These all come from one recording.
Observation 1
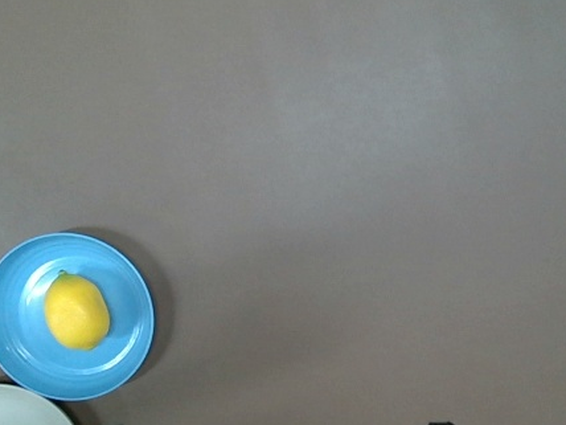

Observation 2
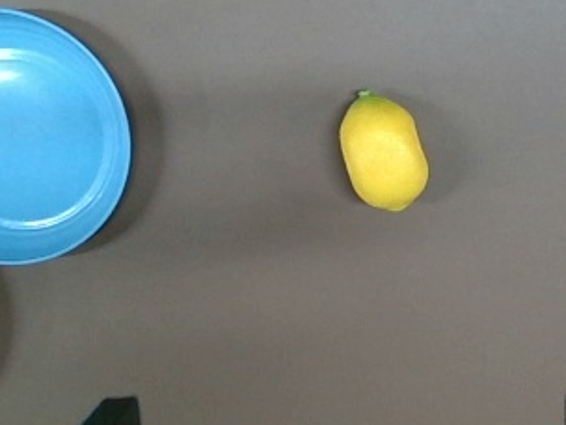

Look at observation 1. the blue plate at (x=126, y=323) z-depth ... 611 mm
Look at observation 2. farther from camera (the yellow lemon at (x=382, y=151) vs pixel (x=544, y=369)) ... Pixel (x=544, y=369)
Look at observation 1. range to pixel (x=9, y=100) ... 611 mm
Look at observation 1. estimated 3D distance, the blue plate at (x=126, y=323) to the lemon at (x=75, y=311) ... 71 mm
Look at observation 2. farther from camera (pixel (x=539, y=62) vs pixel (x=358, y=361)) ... Pixel (x=358, y=361)
